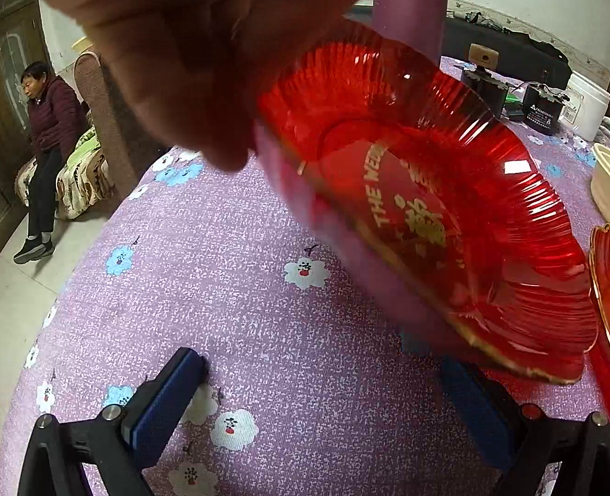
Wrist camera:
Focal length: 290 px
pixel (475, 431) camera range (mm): 66
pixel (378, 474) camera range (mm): 77
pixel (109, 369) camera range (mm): 100
